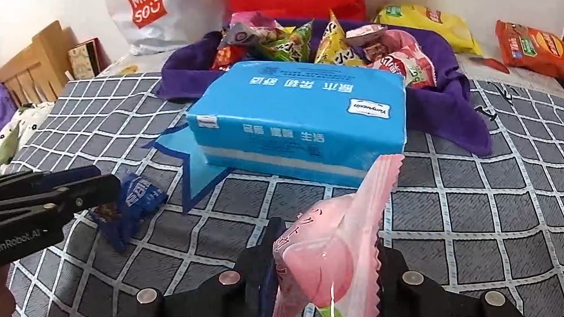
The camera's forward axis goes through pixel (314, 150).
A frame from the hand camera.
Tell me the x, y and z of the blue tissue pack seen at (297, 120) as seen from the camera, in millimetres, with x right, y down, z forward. (-15, -22, 171)
